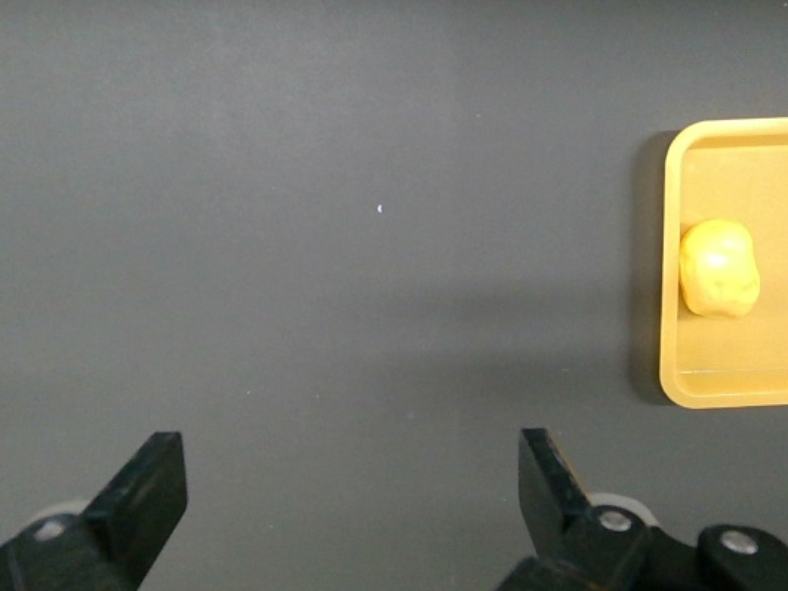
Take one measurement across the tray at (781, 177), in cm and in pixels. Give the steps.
True size: about 26.5 cm
Edges: (759, 119), (759, 405)
Size in pixels = 405 - 119 = 286 px
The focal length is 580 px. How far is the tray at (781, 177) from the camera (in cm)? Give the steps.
Depth = focal length * true size / size in pixels = 580 * 26.5 / 286 = 53.7 cm
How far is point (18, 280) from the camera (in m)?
0.541
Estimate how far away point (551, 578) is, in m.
0.084
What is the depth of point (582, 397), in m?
0.561
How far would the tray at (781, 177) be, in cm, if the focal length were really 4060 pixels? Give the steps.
Depth = focal length * true size / size in pixels = 4060 * 26.5 / 286 = 376.2 cm
